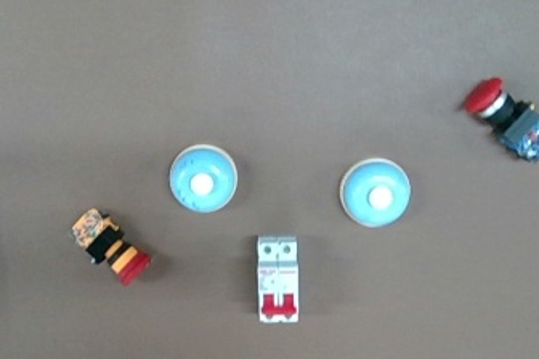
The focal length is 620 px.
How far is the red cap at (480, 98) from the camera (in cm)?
51.2
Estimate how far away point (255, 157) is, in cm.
59.1
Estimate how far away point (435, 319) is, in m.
0.614
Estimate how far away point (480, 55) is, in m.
0.554
